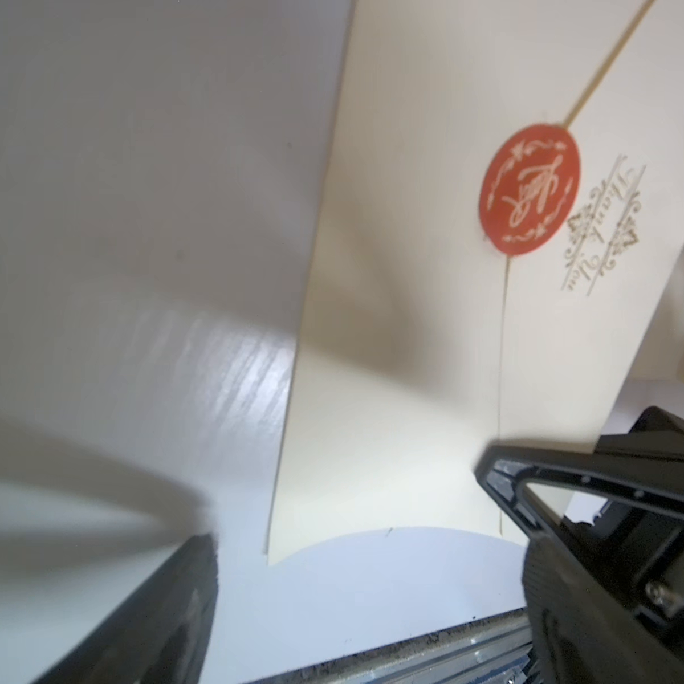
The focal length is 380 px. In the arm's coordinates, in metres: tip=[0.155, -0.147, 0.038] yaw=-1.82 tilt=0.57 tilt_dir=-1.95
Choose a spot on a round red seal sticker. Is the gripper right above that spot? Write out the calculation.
Round red seal sticker: pixel (530, 198)
Spot straight below the gripper: (321, 476)
Offset right in the image: about 0.062 m
Offset up in the image: about 0.070 m
Image right, in the arm's axes = (cos(yaw), sin(yaw)) = (cos(-1.82), sin(-1.82)) = (-0.247, -0.969)
Image up, in the arm's axes = (-sin(yaw), cos(yaw)) = (0.969, -0.247)
Move = offset right * image right + offset up * image up = 0.062 * (-0.247, -0.969) + 0.070 * (0.969, -0.247) = (0.053, -0.077) m
New position = tip + move = (0.155, -0.147) + (0.053, -0.077) = (0.208, -0.224) m
Length of the move = sqrt(0.053^2 + (-0.077)^2) = 0.093 m
Lined up (within 0.02 m)? 0.093 >= 0.02, so no
